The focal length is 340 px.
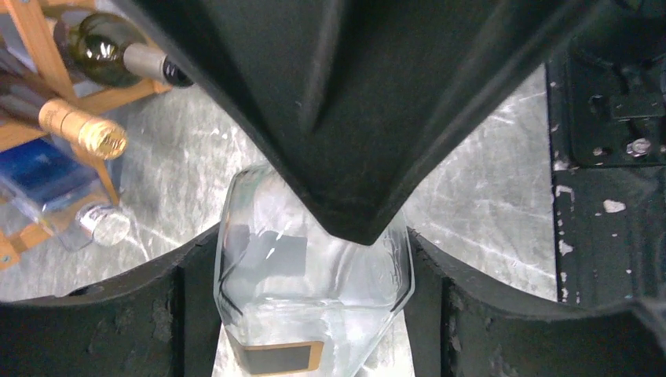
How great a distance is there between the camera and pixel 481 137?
271 mm

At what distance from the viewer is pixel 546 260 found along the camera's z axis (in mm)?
238

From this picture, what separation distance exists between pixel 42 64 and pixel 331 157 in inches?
14.40

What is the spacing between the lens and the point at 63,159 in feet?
1.10

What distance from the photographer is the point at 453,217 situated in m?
0.27

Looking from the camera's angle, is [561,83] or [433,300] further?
[561,83]

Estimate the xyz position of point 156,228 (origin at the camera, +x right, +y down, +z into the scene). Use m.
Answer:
(-0.196, 0.043, 0.376)

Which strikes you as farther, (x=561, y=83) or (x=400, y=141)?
(x=561, y=83)

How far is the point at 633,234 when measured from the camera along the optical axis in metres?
0.22

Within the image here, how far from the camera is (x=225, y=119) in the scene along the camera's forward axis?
372 millimetres

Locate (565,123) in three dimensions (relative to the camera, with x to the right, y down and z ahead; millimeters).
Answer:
(174, -50, 250)

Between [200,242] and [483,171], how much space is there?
224mm

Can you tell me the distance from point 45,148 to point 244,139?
205mm

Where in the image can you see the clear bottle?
(314, 268)

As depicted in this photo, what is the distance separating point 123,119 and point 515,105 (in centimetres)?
44.9

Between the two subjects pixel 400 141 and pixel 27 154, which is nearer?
pixel 400 141

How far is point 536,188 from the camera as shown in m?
0.25

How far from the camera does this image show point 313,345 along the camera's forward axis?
105mm
